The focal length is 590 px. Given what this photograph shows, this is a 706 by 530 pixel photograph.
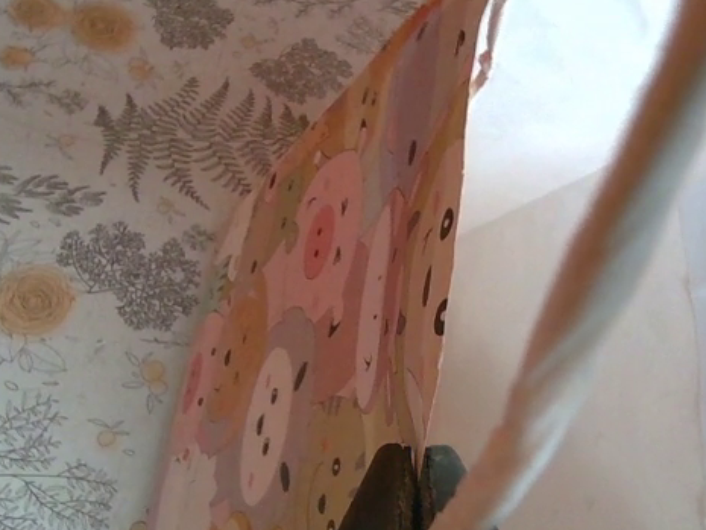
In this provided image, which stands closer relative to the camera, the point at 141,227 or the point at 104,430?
the point at 104,430

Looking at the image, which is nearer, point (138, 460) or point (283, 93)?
point (138, 460)

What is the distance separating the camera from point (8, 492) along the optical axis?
0.315m

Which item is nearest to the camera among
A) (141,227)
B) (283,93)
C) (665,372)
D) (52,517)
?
(665,372)

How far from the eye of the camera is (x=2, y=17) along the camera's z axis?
0.399 meters

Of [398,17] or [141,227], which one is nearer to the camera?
[141,227]

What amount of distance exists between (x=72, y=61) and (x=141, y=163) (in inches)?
3.33

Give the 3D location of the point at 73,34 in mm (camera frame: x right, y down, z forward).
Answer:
(-185, -153, 408)

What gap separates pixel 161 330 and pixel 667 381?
0.272 meters

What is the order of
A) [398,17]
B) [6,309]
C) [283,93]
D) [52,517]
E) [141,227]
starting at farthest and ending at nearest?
1. [398,17]
2. [283,93]
3. [141,227]
4. [6,309]
5. [52,517]

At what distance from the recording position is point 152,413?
343 mm

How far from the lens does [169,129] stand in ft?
1.318

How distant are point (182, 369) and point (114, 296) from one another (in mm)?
59

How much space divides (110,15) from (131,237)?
0.164 metres

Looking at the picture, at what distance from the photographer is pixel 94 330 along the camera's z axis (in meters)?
0.350

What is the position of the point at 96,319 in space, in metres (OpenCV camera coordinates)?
(-0.147, 0.031, 0.352)

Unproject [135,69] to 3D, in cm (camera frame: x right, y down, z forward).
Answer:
(-14.5, -13.2, 41.0)

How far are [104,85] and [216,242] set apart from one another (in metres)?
0.129

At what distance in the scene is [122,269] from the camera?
36.5 cm

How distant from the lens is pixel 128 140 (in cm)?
39.3

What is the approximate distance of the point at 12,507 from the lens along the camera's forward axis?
313mm

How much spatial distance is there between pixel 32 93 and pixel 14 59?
26 millimetres

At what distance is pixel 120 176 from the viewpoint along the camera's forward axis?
1.258 feet
